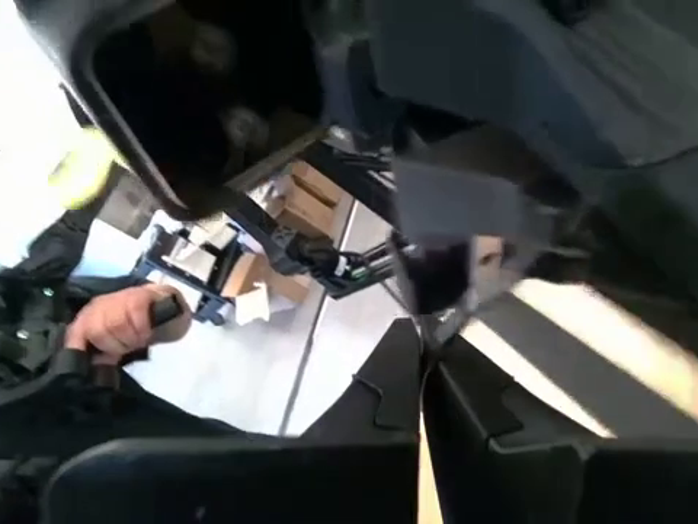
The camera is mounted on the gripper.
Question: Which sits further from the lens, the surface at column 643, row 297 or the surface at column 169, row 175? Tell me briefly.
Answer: Probably the surface at column 169, row 175.

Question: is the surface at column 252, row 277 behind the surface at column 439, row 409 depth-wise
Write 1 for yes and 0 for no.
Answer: 1

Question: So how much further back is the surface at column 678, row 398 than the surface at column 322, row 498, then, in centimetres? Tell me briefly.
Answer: About 31.9 cm further away.

